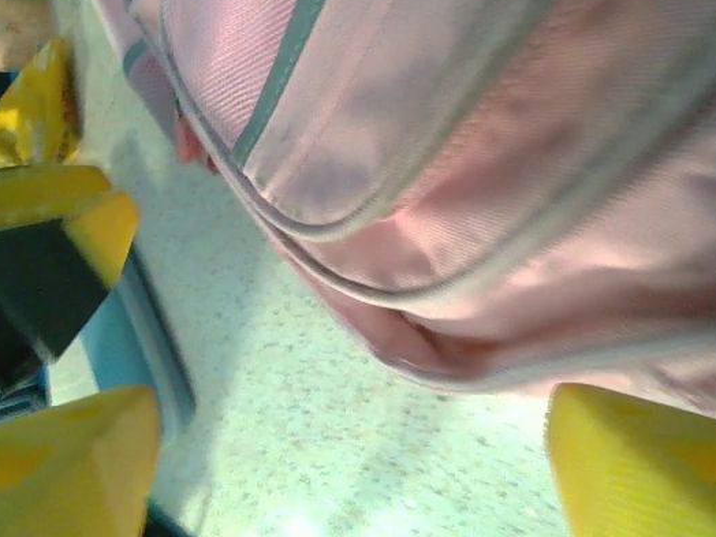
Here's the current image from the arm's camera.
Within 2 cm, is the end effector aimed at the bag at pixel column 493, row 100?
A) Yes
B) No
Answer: B
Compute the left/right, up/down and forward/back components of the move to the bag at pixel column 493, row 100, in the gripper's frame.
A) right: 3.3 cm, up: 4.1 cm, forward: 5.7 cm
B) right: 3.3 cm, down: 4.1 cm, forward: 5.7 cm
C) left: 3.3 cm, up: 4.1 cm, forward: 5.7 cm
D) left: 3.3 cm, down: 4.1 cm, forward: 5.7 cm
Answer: A
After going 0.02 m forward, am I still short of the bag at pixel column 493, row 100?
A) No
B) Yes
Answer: B
